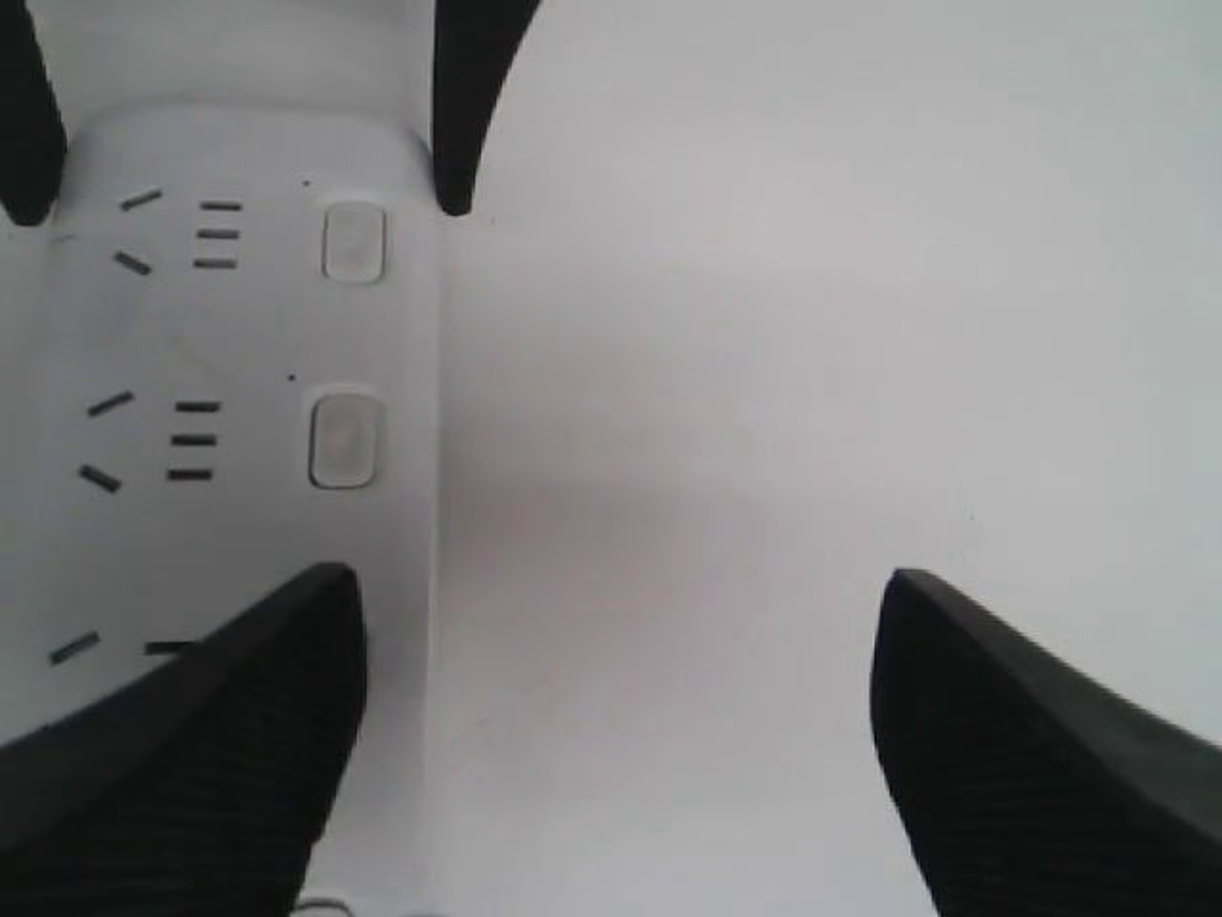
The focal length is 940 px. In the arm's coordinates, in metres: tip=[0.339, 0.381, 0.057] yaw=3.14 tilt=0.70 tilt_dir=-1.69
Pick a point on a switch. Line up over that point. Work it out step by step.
Switch: at (346, 421)
Going straight down, the gripper lands at: (574, 702)
Gap right in the image ~ -0.045 m
Gap up in the image ~ 0.047 m
Image right, in the arm's axes = (cos(yaw), sin(yaw)) = (cos(3.14), sin(3.14)) = (-1.000, 0.002)
Image up, in the arm's axes = (-sin(yaw), cos(yaw)) = (-0.002, -1.000)
Move = gap right * image right + gap up * image up = -0.045 * (-1.000, 0.002) + 0.047 * (-0.002, -1.000) = (0.045, -0.047) m
Target = tip + move = (0.339, 0.381) + (0.045, -0.047) = (0.384, 0.334) m
Distance to move = sqrt(0.045**2 + (-0.047)**2) = 0.065 m
Lined up before the move (within 0.02 m)? 0.065 >= 0.02, so no
